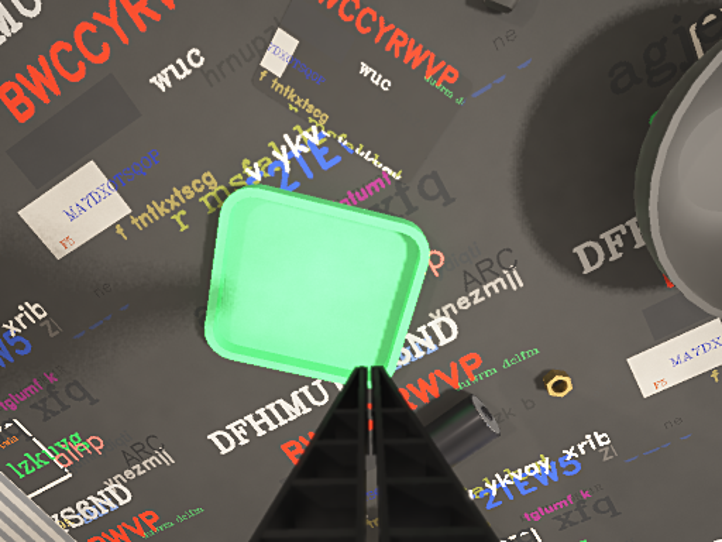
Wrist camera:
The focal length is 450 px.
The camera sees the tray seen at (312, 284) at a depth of 233 mm.
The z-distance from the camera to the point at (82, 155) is 216 mm.
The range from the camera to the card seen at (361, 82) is 202 mm.
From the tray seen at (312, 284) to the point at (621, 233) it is 158 mm.
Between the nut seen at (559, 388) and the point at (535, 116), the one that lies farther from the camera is the nut seen at (559, 388).
